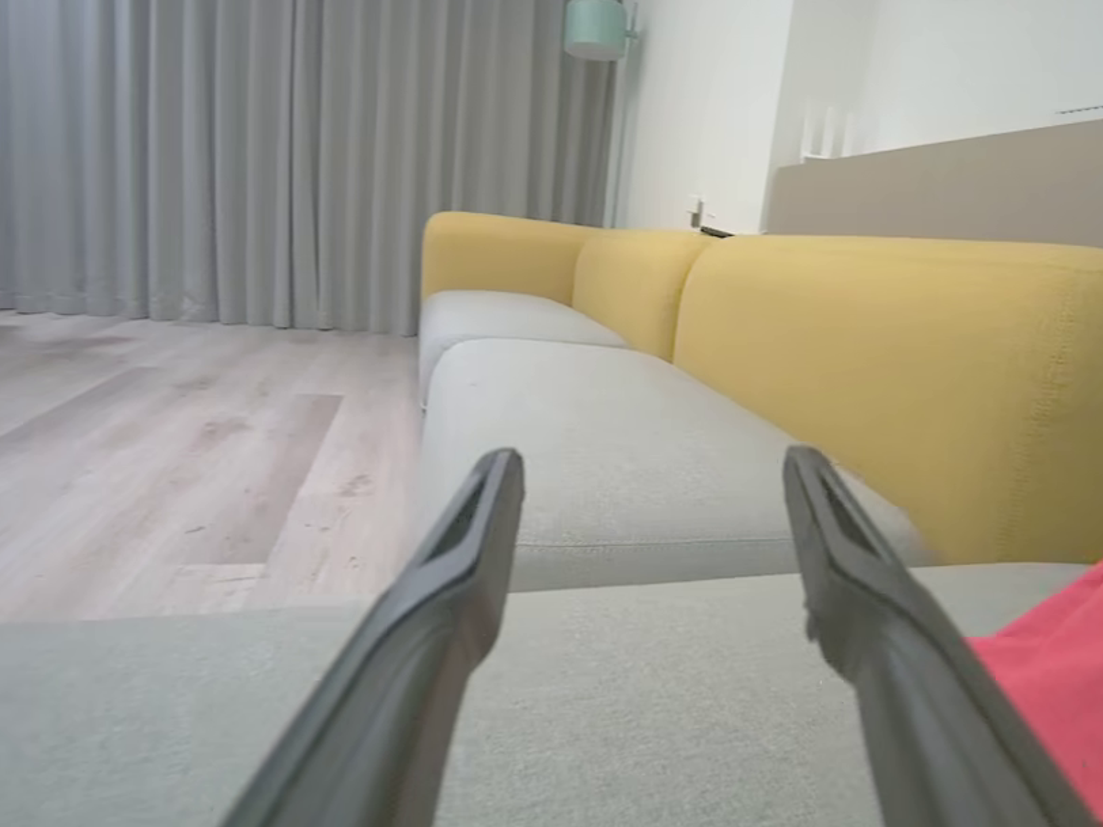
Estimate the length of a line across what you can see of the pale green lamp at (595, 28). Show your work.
True span ≈ 31.5 cm
Edge pixels: (563, 28), (633, 28)
Apparent span = 633 - 563 = 70 px
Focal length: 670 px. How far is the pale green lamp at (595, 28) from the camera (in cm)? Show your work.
Depth = focal length × true span / apparent span = 670 × 31.5 / 70 = 301.5 cm
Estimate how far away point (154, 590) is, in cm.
101.1
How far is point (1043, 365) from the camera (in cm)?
71.9
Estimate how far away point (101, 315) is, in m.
3.027
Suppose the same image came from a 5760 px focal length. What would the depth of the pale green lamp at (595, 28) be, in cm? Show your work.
Depth = focal length × true span / apparent span = 5760 × 31.5 / 70 = 2592.0 cm
